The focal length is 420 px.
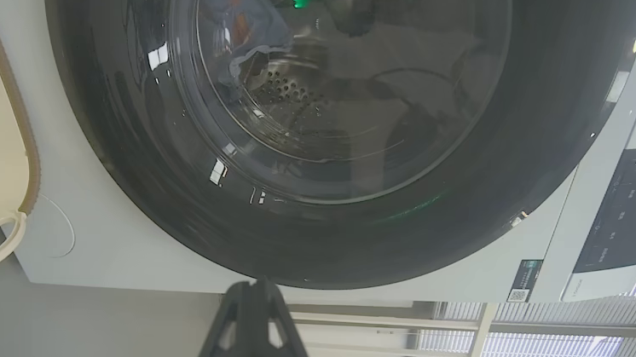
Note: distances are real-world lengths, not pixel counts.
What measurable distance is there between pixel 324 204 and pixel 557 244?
0.806 ft

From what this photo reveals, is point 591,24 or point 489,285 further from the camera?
point 489,285

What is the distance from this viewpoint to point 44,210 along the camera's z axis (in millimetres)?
460

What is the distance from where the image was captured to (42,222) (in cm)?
46.7

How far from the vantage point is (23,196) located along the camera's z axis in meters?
0.396

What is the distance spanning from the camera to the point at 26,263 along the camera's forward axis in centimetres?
50.1

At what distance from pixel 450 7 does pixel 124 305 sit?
0.781 m

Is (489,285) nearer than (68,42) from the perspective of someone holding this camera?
No

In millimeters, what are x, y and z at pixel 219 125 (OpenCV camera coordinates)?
(-98, -52, 416)

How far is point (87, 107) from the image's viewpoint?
1.155 feet

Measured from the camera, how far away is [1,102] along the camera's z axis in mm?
382

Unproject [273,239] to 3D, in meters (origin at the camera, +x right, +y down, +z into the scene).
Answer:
(-0.045, 0.063, 0.417)

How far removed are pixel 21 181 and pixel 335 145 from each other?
1.074 feet

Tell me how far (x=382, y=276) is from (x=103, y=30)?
33.7 centimetres

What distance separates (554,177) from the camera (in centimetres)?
37.5

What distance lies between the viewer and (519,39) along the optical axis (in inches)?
14.08

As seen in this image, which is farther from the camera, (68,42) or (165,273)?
(165,273)

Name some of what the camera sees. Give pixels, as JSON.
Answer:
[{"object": "drum", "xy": [277, 92]}]
